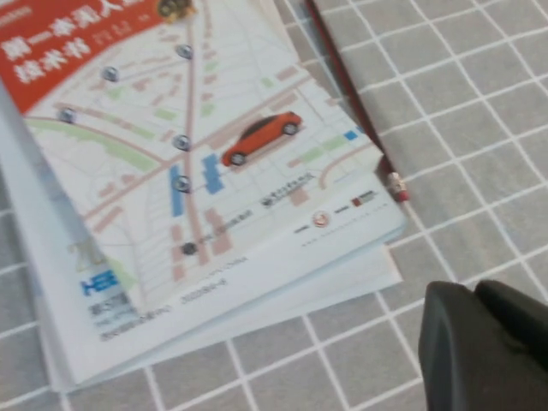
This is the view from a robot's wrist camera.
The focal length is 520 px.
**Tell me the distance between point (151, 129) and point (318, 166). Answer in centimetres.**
About 10.9 cm apart.

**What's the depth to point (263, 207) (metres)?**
It's about 0.308 m away.

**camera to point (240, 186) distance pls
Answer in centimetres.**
The camera is 31.4 cm from point (240, 186).

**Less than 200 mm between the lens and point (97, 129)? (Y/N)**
N

